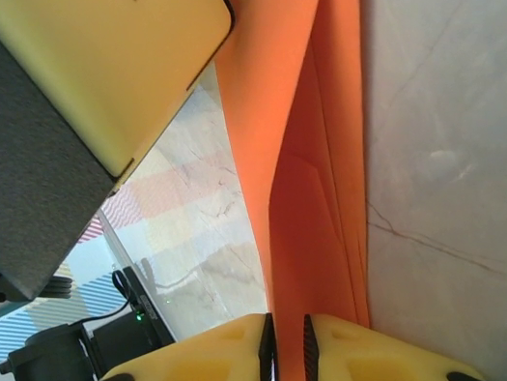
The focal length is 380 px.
Prompt: how far left right up down to get on the long creased strip seen at (311, 150)
A) right 5 millimetres, down 45 millimetres
B) right 5 millimetres, up 45 millimetres
Response: B

Prompt: Depth estimate for the long creased strip seen at (311, 150), please.
A) 50 millimetres
B) 79 millimetres
C) 32 millimetres
Response: B

